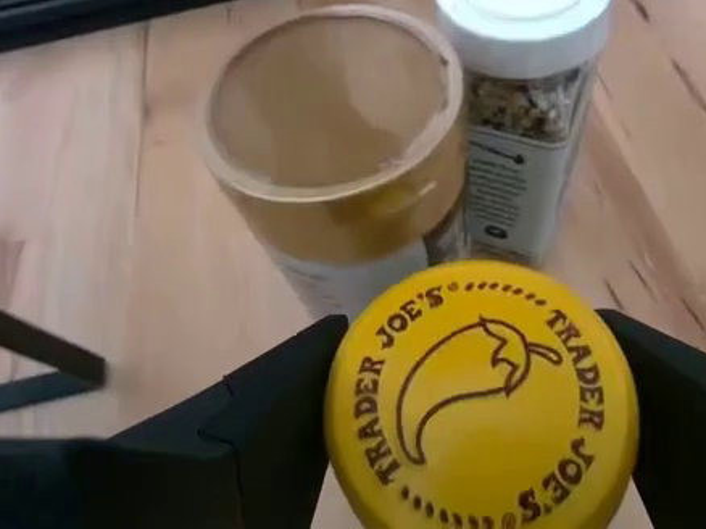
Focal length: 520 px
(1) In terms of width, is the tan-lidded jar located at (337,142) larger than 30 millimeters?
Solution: Yes.
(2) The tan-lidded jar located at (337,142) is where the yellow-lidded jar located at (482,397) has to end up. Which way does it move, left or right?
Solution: Left.
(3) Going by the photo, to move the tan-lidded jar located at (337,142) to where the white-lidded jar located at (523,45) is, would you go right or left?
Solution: Right.
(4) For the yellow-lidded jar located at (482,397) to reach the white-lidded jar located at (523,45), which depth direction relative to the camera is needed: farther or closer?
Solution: Farther.
